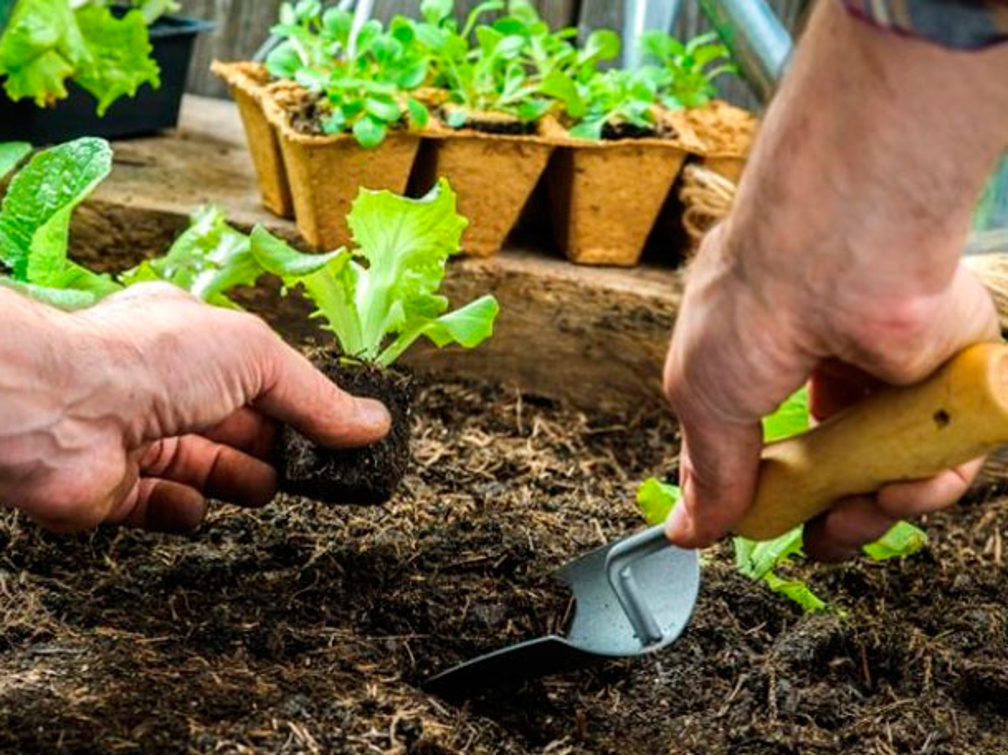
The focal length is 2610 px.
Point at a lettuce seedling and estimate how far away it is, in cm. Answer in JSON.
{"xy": [789, 542], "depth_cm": 103.2}
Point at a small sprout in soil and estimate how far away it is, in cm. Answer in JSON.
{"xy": [377, 322], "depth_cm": 105.5}
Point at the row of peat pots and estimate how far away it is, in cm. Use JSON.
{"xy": [481, 170], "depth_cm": 122.3}
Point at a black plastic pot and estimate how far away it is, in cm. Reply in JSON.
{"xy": [83, 106], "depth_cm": 135.3}
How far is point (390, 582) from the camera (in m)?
0.995
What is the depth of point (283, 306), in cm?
123.8
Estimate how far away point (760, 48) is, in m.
1.158
